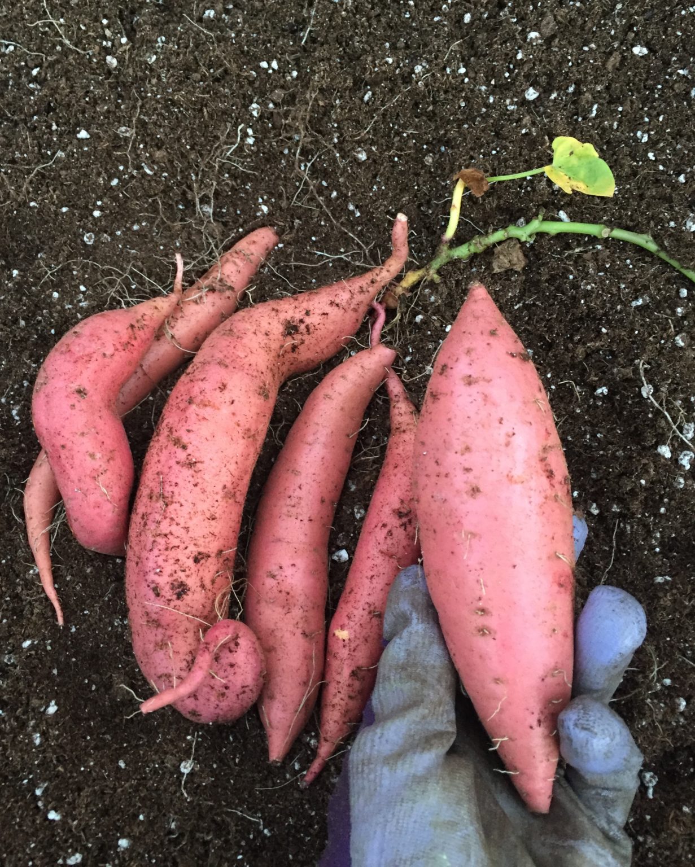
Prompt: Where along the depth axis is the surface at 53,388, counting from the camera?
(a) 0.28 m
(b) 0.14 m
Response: (a) 0.28 m

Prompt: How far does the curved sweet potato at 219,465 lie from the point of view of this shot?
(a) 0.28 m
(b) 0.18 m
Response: (a) 0.28 m

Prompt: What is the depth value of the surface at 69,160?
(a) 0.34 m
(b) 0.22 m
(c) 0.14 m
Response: (a) 0.34 m

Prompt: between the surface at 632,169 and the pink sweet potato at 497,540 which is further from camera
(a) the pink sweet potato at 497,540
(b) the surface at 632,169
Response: (b) the surface at 632,169

